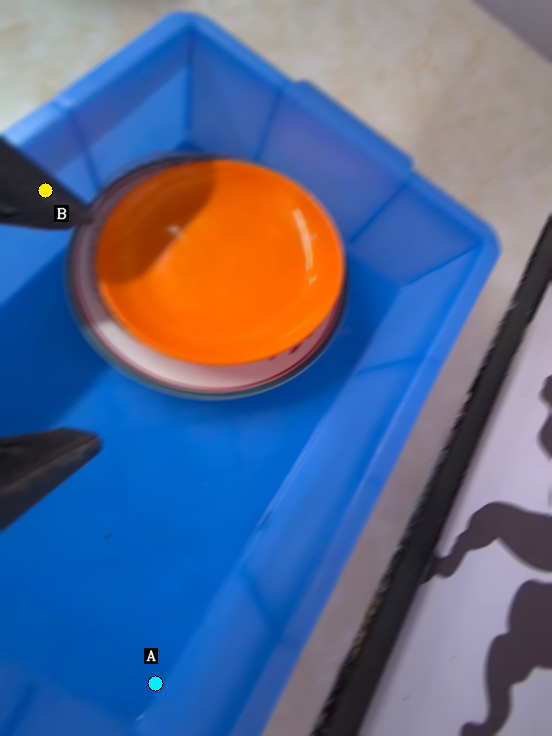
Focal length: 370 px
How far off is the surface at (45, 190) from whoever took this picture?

Around 7.3 centimeters.

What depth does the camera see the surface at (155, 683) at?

The surface at (155, 683) sits about 24.3 centimeters away.

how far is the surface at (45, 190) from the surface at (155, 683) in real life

Straight line: 27.8 centimeters.

